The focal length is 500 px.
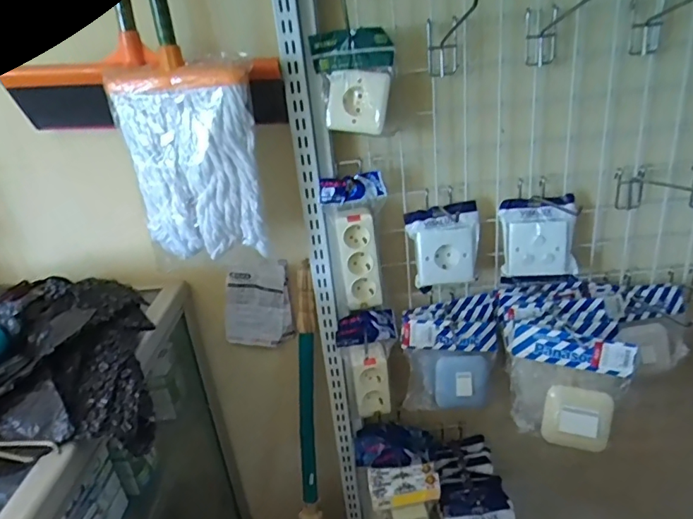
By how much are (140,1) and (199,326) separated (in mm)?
532

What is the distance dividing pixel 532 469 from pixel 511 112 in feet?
2.751

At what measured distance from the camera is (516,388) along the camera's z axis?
2.223 ft

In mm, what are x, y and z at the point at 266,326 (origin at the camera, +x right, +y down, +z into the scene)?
(-145, 121, 907)

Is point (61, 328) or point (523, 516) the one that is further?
point (523, 516)

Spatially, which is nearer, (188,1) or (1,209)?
(188,1)

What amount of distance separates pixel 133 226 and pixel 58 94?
0.255 metres

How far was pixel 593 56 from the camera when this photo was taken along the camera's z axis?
2.524ft

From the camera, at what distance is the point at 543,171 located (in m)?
0.822

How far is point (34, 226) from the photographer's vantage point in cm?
87.3

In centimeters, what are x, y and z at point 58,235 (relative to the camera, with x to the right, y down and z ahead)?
(-51.0, -4.3, 88.4)

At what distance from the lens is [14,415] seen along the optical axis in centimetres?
52.6

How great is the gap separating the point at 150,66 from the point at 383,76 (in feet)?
0.999

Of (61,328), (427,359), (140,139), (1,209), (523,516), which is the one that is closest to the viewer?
(61,328)

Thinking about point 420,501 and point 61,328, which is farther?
point 420,501

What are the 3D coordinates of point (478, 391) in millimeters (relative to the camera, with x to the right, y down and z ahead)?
(202, 201, 763)

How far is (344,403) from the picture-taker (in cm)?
91.7

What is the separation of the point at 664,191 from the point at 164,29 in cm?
75.0

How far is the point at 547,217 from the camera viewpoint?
780mm

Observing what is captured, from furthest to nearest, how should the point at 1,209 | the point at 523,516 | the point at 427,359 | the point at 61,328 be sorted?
the point at 523,516
the point at 1,209
the point at 427,359
the point at 61,328

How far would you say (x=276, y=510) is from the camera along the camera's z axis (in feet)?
3.748

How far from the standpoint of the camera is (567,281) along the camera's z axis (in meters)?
0.810

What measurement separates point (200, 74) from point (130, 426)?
42.1 centimetres
